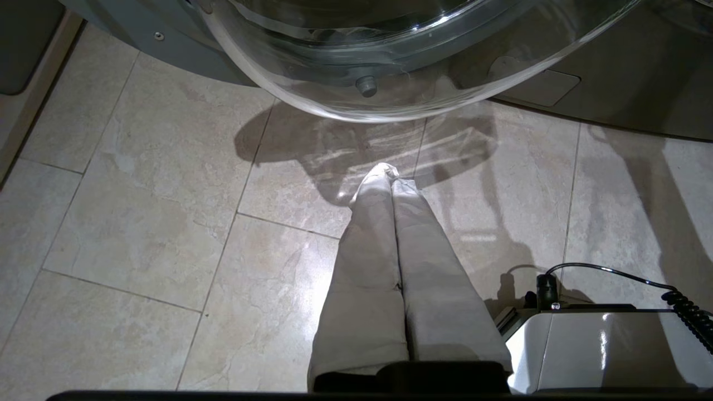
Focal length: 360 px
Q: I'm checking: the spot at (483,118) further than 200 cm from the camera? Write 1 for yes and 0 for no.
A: 0
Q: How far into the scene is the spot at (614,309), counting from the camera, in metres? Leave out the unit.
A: 0.481
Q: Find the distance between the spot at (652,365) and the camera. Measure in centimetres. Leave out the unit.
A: 46.6
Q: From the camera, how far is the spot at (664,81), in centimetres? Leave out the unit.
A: 64.1
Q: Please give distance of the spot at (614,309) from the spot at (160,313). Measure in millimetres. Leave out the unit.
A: 795
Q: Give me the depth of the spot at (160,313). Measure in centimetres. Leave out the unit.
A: 74.3
